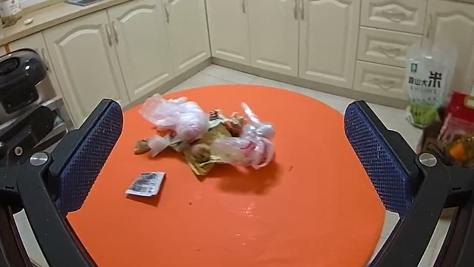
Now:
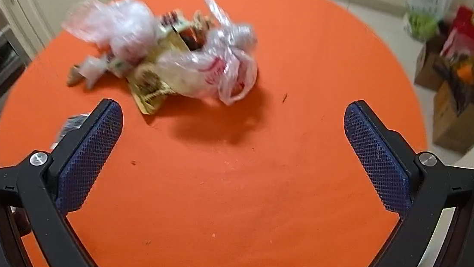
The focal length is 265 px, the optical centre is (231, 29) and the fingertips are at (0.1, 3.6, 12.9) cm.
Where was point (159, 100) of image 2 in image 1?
[210, 166]
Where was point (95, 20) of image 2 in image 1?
[162, 111]
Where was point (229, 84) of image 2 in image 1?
[258, 156]
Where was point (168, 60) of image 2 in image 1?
[221, 141]
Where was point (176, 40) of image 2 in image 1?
[222, 130]
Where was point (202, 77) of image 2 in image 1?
[241, 152]
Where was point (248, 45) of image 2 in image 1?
[270, 135]
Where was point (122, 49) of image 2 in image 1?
[184, 133]
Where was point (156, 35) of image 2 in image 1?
[207, 125]
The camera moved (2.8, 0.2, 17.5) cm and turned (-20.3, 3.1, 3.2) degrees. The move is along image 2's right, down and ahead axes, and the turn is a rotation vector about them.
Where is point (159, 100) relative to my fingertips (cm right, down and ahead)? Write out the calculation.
Match in image 1: (210, 166)
Lens distortion: large, but it has little effect on this depth
With the camera's turn undone = (210, 166) rotated by (20.3, -3.1, -3.2) degrees = (203, 63)
Disparity in x = 203 - 159 = 44 px
Pixels from centre = 203 - 231 = -28 px
Depth = (focal length * move right - pixels from centre * move ahead) / disparity = (265 * 2.8 - (-28) * 17.5) / 44 = (742 - (-490)) / 44 = 1232 / 44 = 28.0 cm
Right of the camera ~ -8.0 cm
Down from the camera ~ 7.9 cm
From the fingertips = (right, down, depth) - fingertips = (-8.0, 7.9, 28.0) - (0.1, 3.6, 12.9) = (-8.1, 4.3, 15.1) cm
Between the fingers? no
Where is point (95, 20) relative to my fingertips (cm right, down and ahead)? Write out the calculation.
Match in image 1: (162, 111)
Lens distortion: too large to triangulate
Depth by eye ~ 32.0 cm
Right of the camera ~ -18.2 cm
Down from the camera ~ -1.2 cm
From the fingertips = (right, down, depth) - fingertips = (-18.2, -1.2, 32.0) - (0.1, 3.6, 12.9) = (-18.3, -4.8, 19.1) cm
Between the fingers? no
